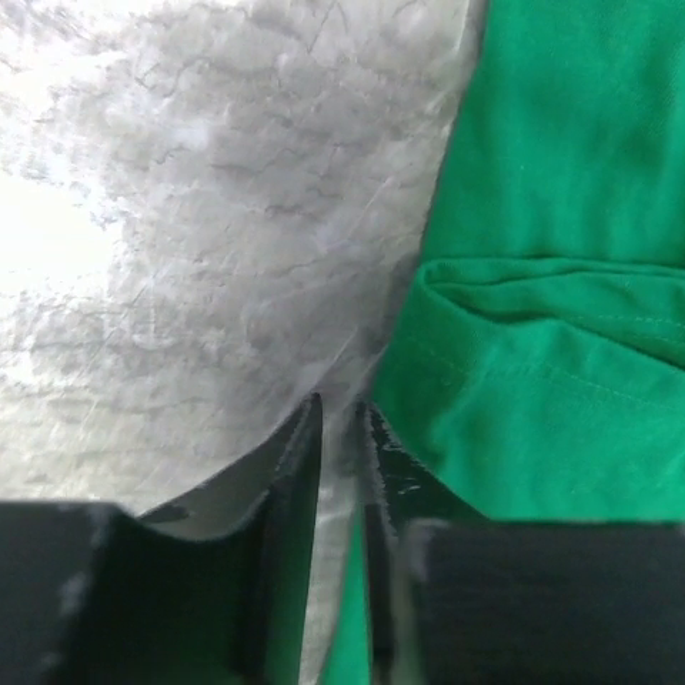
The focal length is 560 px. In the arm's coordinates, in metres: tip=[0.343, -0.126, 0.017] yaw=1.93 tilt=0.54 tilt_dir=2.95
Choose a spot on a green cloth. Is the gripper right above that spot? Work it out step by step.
Green cloth: at (601, 357)
Spot straight below the gripper: (332, 401)
Offset right in the image ~ 0.070 m
Offset up in the image ~ 0.013 m
Image right, in the arm's axes = (cos(yaw), sin(yaw)) = (cos(1.93), sin(1.93)) = (-0.352, 0.936)
Image up, in the arm's axes = (-sin(yaw), cos(yaw)) = (-0.936, -0.352)
Move = offset right * image right + offset up * image up = 0.070 * (-0.352, 0.936) + 0.013 * (-0.936, -0.352) = (-0.037, 0.061) m
Goal = tip + move = (0.343, -0.126) + (-0.037, 0.061) = (0.306, -0.065) m
Distance to move = sqrt((-0.037)**2 + 0.061**2) = 0.071 m
Lined up (within 0.02 m)? 0.071 >= 0.02, so no
